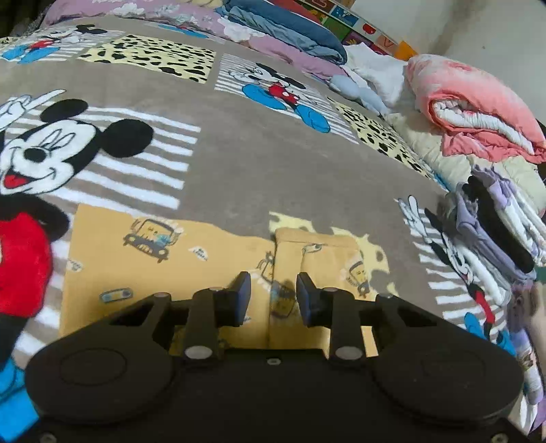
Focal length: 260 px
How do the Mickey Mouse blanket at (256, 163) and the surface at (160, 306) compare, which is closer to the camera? surface at (160, 306)
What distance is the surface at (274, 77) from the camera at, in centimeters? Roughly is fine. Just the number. 59
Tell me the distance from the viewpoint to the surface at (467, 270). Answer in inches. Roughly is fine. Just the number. 14
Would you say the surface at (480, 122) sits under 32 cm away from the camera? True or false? False.
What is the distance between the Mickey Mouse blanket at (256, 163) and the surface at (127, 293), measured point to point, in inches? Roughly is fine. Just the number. 8
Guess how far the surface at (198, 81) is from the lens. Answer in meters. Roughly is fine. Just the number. 0.36
